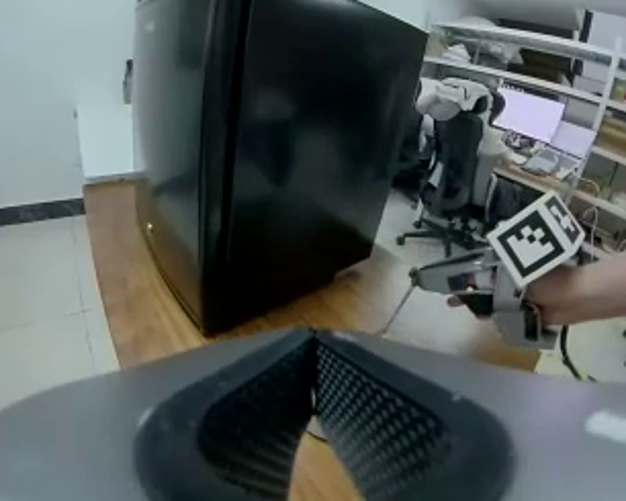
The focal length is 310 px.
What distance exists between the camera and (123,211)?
2.183 feet

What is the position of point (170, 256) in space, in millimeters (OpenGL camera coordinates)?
(-220, -15, -458)

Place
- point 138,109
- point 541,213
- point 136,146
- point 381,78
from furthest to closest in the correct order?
point 136,146 > point 138,109 > point 381,78 > point 541,213

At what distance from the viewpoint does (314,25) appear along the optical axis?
10.93 inches

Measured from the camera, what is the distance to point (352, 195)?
1.639ft

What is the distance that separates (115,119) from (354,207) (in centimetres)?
122.7

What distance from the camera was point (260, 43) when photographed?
0.26 m

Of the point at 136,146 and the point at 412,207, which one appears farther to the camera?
the point at 412,207

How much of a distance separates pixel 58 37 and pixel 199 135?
176.3cm

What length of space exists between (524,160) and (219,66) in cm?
240.0

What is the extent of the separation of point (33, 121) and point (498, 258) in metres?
2.11

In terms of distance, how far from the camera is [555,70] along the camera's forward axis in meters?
3.28

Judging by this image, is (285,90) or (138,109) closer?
(285,90)

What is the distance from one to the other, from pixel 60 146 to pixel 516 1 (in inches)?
194.94

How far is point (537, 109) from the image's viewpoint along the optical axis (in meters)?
1.96

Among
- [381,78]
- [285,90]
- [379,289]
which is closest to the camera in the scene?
[285,90]

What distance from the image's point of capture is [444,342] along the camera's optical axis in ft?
1.75

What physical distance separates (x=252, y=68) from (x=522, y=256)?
1.089ft

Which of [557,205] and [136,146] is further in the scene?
[136,146]

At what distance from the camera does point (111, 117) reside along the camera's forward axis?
1.17 meters

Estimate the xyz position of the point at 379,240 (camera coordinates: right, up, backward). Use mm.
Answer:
(480, 67, -2220)

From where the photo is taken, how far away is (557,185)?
1627mm

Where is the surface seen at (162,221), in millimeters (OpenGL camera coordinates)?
(-232, 38, -448)
